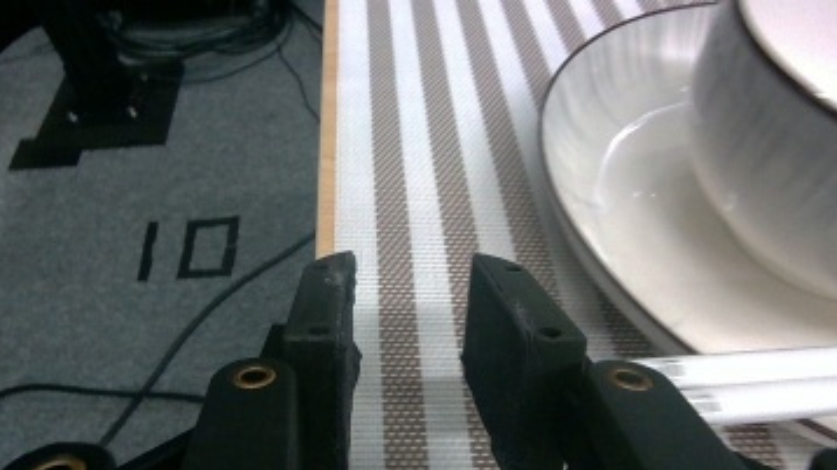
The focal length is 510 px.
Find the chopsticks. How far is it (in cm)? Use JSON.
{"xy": [770, 382], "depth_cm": 8.9}
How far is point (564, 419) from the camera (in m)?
0.076
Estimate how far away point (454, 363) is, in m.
0.147
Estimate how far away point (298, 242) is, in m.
0.983
